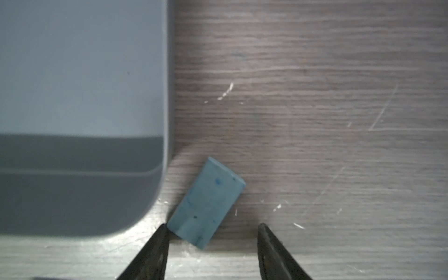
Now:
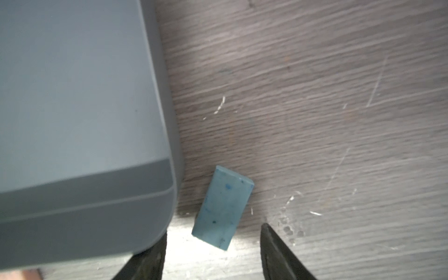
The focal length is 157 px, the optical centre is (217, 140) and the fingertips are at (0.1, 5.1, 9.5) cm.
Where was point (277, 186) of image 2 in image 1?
[267, 191]
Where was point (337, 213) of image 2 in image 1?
[319, 229]
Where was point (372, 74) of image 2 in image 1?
[381, 99]
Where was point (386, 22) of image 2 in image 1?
[404, 51]
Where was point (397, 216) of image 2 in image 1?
[371, 241]
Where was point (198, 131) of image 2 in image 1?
[196, 114]
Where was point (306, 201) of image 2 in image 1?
[292, 212]
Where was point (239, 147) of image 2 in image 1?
[236, 142]
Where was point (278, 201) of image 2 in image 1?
[264, 207]
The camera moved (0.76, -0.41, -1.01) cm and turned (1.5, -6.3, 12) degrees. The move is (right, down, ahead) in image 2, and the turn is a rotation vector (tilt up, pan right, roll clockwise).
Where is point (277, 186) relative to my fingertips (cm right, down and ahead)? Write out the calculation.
Same point in image 1: (267, 191)
Lens distortion: small
Corrected for the turn = (267, 191) rotated by (-1.5, 6.3, -12) degrees = (298, 184)
Shift in x = 298 − 277 = 21 px
Pixels from centre = 298 − 217 = 81 px
Depth = (focal length × move right − pixels from centre × move ahead) ÷ shift = (157 × 0.76 − 81 × (-1.01)) ÷ 21 = (119.32 − (-81.81)) ÷ 21 = 201.13 ÷ 21 = 9.6 cm
Right of the camera ≈ 3.6 cm
Down from the camera ≈ 2.6 cm
Offset = (right, down, depth) − fingertips = (3.6, 2.6, 9.6) − (0.1, 5.1, 9.5) = (3.5, -2.5, 0.1) cm
Between the fingers? no
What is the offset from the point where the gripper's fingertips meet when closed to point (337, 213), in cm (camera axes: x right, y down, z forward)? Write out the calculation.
Same point in image 1: (319, 229)
Lens distortion: small
Corrected for the turn = (319, 229) rotated by (-1.5, 6.3, -12) degrees = (366, 215)
Shift in x = 366 − 337 = 29 px
Pixels from centre = 366 − 217 = 149 px
Depth = (focal length × move right − pixels from centre × move ahead) ÷ shift = (157 × 0.76 − 149 × (-1.01)) ÷ 29 = (119.32 − (-150.49)) ÷ 29 = 269.81 ÷ 29 = 9.3 cm
Right of the camera ≈ 7.1 cm
Down from the camera ≈ 4.0 cm
Offset = (right, down, depth) − fingertips = (7.1, 4.0, 9.3) − (0.1, 5.1, 9.5) = (7.0, -1.1, -0.2) cm
Between the fingers? no
